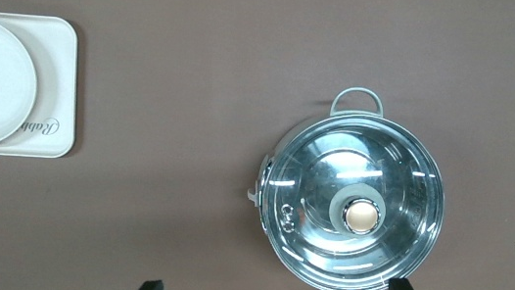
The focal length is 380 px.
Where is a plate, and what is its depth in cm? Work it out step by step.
Position in the image: (11, 74)
Opposite edges: (11, 34), (11, 134)
Apparent size = 134 − 34 = 100 px
True size ≈ 15.5 cm
Distance from the camera = focal length × true size ÷ apparent size = 380 × 15.5 ÷ 100 = 58.9 cm
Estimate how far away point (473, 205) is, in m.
0.640
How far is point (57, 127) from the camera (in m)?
0.597
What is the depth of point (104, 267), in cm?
62.0
